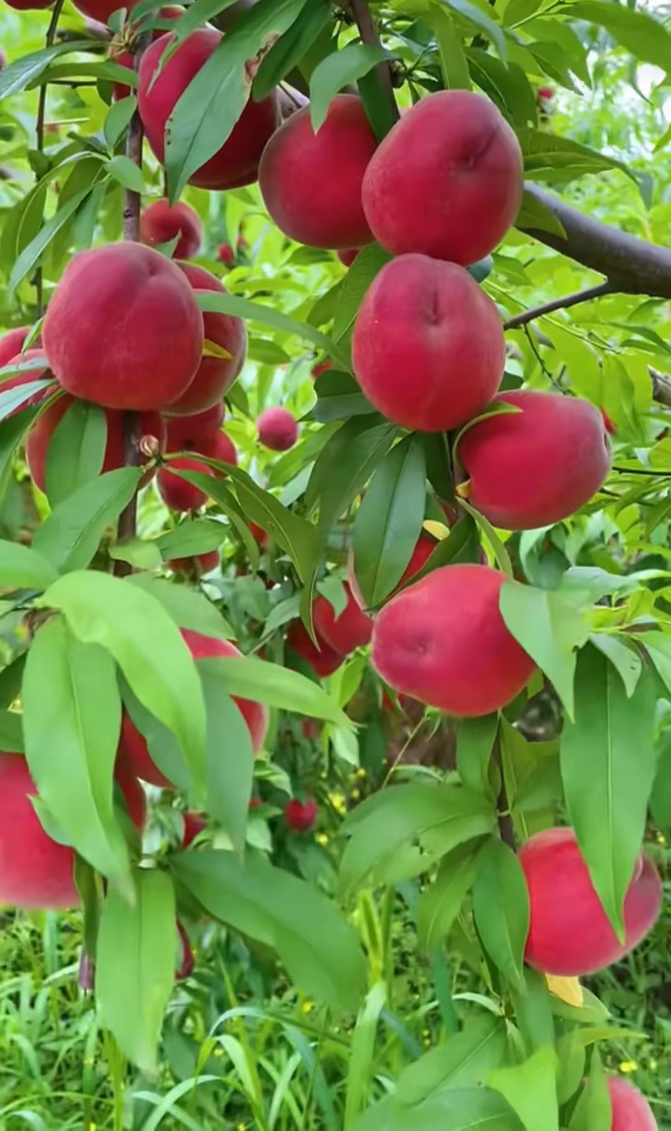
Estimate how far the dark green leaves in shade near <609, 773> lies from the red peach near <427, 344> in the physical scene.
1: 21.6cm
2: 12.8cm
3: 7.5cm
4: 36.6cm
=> 1
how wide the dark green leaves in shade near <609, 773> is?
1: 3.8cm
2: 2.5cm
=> 1
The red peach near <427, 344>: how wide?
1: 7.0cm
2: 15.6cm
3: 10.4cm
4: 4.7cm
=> 1
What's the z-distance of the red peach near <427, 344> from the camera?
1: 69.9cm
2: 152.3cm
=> 1
